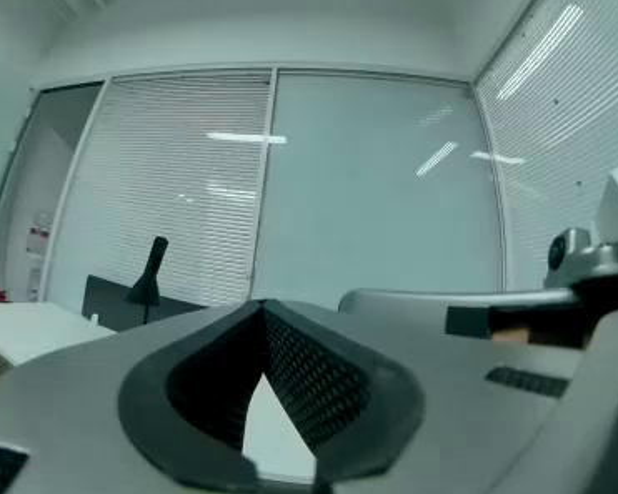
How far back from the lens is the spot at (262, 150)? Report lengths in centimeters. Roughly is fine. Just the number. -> 118
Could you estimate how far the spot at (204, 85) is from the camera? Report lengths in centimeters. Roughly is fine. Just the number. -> 120
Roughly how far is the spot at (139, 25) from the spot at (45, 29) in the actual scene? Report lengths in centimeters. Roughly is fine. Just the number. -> 111
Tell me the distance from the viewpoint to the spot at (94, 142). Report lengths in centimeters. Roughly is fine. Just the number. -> 112
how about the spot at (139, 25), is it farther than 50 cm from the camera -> yes
